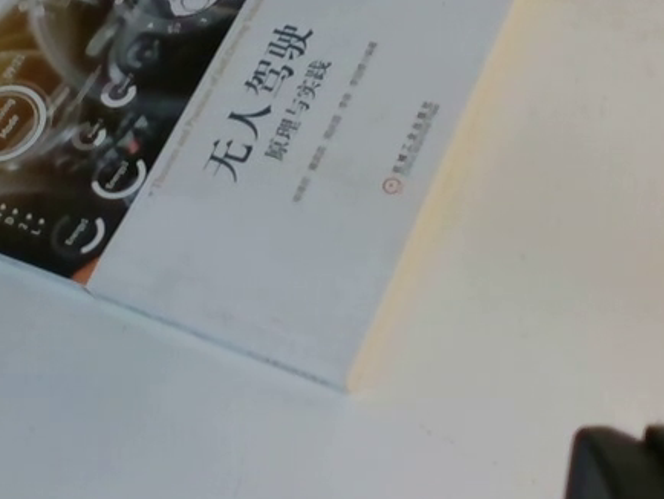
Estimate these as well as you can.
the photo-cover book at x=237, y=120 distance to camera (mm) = 357
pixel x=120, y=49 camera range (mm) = 384
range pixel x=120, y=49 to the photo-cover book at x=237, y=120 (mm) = 67
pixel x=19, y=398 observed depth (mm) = 329
